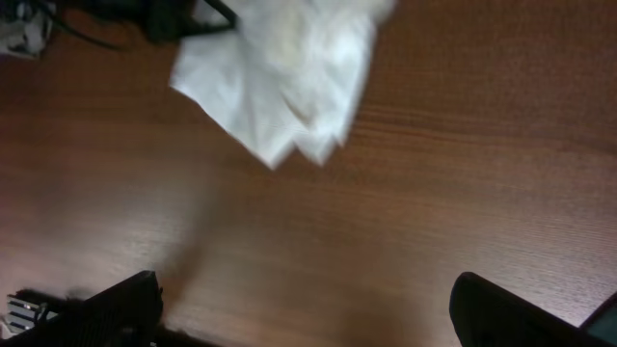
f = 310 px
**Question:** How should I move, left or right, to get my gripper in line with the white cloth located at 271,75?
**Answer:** left

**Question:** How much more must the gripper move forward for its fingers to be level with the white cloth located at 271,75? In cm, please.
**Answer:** 31.5

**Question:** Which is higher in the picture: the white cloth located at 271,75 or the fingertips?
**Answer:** the white cloth located at 271,75

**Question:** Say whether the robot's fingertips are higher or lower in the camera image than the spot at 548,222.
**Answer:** lower

